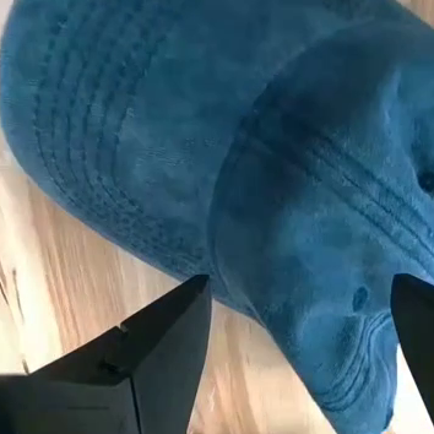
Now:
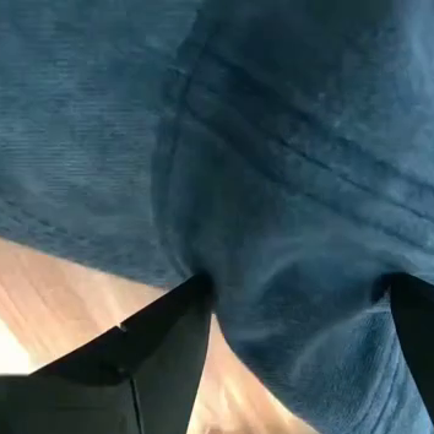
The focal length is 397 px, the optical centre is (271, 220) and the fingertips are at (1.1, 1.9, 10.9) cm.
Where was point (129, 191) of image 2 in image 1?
[200, 185]
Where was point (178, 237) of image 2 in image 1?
[225, 222]
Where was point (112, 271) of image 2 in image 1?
[156, 257]
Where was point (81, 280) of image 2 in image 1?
[125, 265]
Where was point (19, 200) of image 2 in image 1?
[123, 182]
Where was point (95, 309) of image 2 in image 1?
[127, 294]
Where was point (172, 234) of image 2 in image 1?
[221, 220]
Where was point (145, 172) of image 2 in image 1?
[215, 172]
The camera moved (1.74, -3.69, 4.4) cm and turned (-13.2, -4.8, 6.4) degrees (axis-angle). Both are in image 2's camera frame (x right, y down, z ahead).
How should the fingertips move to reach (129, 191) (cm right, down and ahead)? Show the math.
Match in image 1: (200, 185)
Lens distortion: small
Without the rotation = (200, 185) rotated by (13.2, 4.8, -6.4) degrees = (223, 97)
Disparity in x = 223 - 129 = 94 px
Pixels from centre = 223 - 271 = -48 px
Depth = (focal length * move right - pixels from centre * move ahead) / disparity = (397 * 1.74 - (-48) * 4.4) / 94 = (690.78 - (-211.2)) / 94 = 901.98 / 94 = 9.6 cm
Right of the camera = (x - centre x) * depth / focal length = (129 - 271) * 9.6 / 397 = -3.4 cm
Down from the camera = (y - centre y) * depth / focal length = (191 - 220) * 9.6 / 397 = -0.7 cm
Offset = (right, down, depth) - fingertips = (-3.4, -0.7, 9.6) - (1.1, 1.9, 10.9) = (-4.5, -2.6, -1.3) cm
Between the fingers? no
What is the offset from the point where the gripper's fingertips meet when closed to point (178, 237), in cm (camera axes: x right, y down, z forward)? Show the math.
Match in image 1: (225, 222)
Lens distortion: small
Without the rotation = (225, 222) rotated by (13.2, 4.8, -6.4) degrees = (253, 133)
Disparity in y = 133 - 237 = -104 px
Pixels from centre = 133 - 220 = -87 px
Depth = (focal length * move down - pixels from centre * move ahead) / disparity = (397 * (-3.69) - (-87) * 4.4) / (-104) = (-1464.93 - (-382.8)) / (-104) = -1082.13 / (-104) = 10.4 cm
Right of the camera = (x - centre x) * depth / focal length = (178 - 271) * 10.4 / 397 = -2.4 cm
Down from the camera = (y - centre y) * depth / focal length = (237 - 220) * 10.4 / 397 = 0.4 cm
Offset = (right, down, depth) - fingertips = (-2.4, 0.4, 10.4) - (1.1, 1.9, 10.9) = (-3.5, -1.5, -0.5) cm
Between the fingers? maybe
